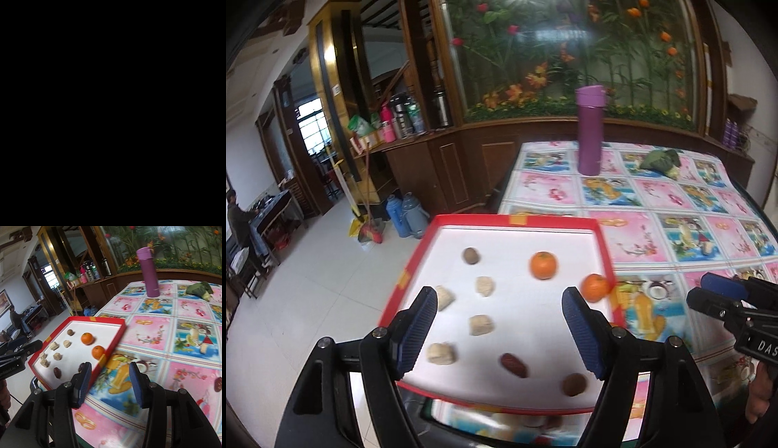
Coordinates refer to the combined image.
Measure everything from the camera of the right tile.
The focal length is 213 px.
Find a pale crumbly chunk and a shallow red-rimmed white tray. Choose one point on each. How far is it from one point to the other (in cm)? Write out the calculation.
Pale crumbly chunk: at (480, 324), depth ~ 20.5 cm
Shallow red-rimmed white tray: at (519, 222), depth ~ 33.2 cm
Gap in the image plane ~ 12.3 cm
Depth gap = 33.2 - 20.5 = 12.7 cm
Total distance = sqrt(gap in the image plane**2 + depth gap**2) = sqrt(12.3**2 + 12.7**2) = 17.7 cm
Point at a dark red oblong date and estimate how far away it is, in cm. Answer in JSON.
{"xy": [513, 364], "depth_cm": 17.4}
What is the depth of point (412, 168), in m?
1.453
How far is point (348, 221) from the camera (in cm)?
216.2
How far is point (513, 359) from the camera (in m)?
0.178
